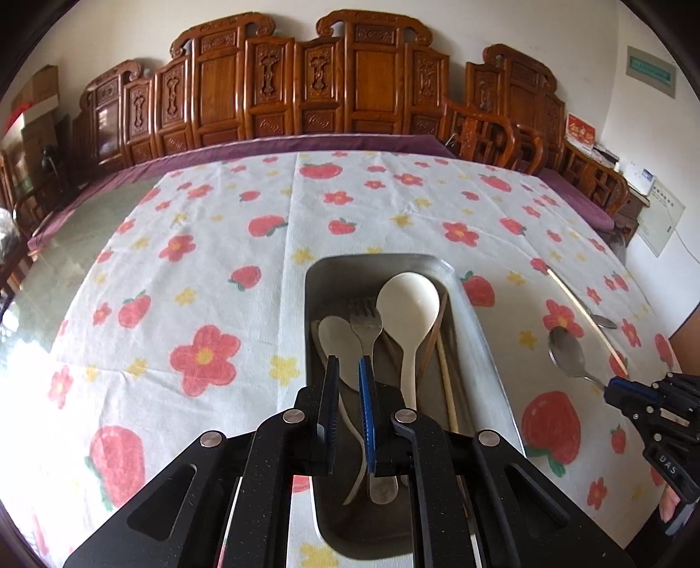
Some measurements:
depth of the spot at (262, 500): 4.4 centimeters
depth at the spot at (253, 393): 18.9 centimeters
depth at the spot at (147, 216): 35.9 centimeters
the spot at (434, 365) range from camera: 21.1 centimeters
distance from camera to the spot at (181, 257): 28.9 centimeters
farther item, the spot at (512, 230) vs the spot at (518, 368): the spot at (512, 230)
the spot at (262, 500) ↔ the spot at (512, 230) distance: 45.4 centimeters
